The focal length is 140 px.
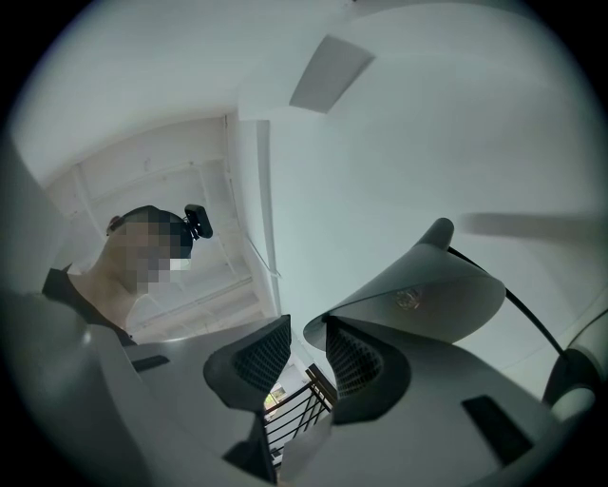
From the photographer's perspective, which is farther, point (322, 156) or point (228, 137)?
point (228, 137)

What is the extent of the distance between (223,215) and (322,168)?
170.9cm

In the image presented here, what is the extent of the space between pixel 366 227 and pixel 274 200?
636 mm

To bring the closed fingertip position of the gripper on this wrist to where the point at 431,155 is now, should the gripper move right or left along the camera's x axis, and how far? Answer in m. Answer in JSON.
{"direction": "right", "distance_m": 0.252}

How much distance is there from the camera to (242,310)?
3.440m

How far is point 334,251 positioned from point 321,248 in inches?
3.27

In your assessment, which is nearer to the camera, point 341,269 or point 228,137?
point 341,269

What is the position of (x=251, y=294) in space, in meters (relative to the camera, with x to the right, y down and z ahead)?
(-1.464, 1.189, 3.356)

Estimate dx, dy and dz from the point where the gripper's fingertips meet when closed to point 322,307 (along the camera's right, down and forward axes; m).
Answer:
(0.084, 0.314, 0.721)

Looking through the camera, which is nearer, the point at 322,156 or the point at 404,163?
the point at 404,163

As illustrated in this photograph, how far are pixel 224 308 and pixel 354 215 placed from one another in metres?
3.767

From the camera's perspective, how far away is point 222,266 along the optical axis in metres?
2.336

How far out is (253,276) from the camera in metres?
2.574

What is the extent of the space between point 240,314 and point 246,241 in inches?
109.63

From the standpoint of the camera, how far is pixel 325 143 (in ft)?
1.329

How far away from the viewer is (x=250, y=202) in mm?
1108

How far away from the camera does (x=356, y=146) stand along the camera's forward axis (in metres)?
0.332

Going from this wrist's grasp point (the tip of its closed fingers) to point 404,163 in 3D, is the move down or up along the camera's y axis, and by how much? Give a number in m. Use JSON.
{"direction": "up", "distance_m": 0.239}

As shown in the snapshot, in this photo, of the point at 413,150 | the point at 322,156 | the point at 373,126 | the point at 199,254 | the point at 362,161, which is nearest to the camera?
the point at 413,150

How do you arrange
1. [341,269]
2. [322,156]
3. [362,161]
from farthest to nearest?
[341,269], [322,156], [362,161]

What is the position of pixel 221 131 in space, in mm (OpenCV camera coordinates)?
(-886, -1162, 1083)

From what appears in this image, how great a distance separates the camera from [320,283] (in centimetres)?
74.0

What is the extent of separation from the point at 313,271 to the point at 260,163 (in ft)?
2.244

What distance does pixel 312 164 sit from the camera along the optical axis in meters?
0.489

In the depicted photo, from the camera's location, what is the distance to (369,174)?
339 mm

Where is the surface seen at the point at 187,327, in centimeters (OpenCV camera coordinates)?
(-287.4, 190.0, 250.6)

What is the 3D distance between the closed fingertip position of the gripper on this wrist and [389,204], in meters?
0.340
